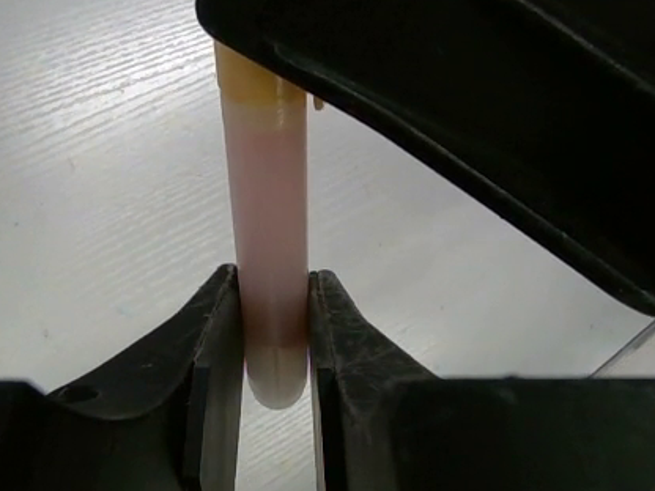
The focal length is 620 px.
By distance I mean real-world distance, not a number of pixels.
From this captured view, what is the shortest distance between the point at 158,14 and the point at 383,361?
0.914 feet

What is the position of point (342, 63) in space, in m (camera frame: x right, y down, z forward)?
(0.002, -0.024, 0.081)

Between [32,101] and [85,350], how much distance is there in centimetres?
12.1

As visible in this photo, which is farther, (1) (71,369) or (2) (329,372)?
(1) (71,369)

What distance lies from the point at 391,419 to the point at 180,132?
29.6 centimetres

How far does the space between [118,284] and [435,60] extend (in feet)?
0.812

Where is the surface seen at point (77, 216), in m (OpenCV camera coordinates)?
(-0.119, -0.014, 0.288)

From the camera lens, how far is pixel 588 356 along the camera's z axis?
407 millimetres

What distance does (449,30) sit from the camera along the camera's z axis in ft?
0.247

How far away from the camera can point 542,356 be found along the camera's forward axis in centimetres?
39.1

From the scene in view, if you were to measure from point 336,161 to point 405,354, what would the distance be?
263mm

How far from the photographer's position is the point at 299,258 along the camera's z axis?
0.118 meters

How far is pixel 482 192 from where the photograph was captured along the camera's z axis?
85 mm

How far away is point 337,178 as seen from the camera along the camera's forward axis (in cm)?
34.5

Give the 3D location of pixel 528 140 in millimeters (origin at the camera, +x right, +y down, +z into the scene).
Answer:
(26, -14, 80)

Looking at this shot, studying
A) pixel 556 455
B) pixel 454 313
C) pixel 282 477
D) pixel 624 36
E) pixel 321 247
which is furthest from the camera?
pixel 454 313

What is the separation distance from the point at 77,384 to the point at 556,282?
370 mm

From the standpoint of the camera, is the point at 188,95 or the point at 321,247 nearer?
the point at 188,95

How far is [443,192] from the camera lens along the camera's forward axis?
0.372 meters

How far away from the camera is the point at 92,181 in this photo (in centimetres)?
29.2

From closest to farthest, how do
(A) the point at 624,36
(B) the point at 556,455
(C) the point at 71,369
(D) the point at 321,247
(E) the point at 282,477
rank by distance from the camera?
1. (B) the point at 556,455
2. (A) the point at 624,36
3. (C) the point at 71,369
4. (E) the point at 282,477
5. (D) the point at 321,247

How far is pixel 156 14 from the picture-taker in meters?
0.311

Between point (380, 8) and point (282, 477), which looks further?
point (282, 477)
